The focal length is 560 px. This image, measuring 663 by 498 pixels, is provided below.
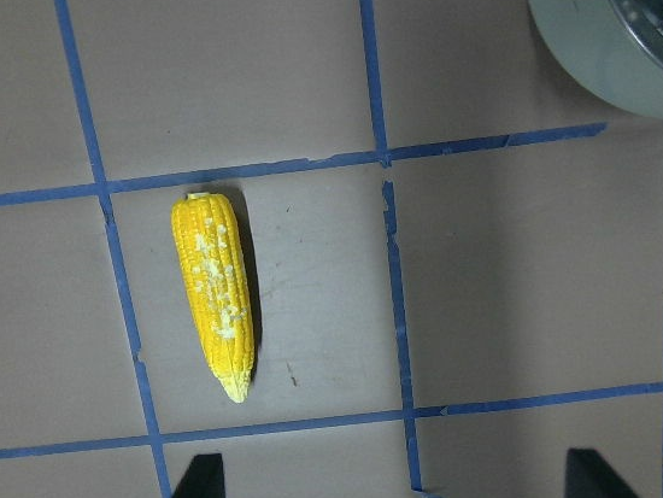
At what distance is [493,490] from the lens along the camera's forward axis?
0.526 metres

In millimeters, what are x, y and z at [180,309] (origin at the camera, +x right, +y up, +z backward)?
(-134, -54, -498)

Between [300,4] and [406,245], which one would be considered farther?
[406,245]

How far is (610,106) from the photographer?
44.8 centimetres

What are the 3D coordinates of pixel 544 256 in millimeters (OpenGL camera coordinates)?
(183, -6, -477)

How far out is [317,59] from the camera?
0.450 metres

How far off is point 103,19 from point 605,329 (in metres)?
0.494

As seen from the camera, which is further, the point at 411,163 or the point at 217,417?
the point at 217,417

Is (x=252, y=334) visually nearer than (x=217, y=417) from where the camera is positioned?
Yes

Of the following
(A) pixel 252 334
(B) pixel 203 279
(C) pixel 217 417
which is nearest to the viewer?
(B) pixel 203 279

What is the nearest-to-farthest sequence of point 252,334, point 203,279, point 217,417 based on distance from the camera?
point 203,279 → point 252,334 → point 217,417

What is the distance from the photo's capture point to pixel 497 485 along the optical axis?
525 mm

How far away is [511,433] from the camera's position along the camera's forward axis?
0.513 m

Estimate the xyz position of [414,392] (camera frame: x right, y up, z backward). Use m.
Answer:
(0.076, -0.132, -0.508)

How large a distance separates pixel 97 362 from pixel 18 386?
0.079m

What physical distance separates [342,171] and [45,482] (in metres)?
0.413

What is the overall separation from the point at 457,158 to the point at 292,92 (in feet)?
0.477

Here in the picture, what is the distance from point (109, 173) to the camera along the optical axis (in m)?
0.475

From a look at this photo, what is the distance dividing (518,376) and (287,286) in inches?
8.86

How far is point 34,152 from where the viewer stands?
0.473 meters

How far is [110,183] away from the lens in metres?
0.476

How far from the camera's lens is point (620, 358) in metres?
0.494

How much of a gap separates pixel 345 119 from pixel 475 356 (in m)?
0.237
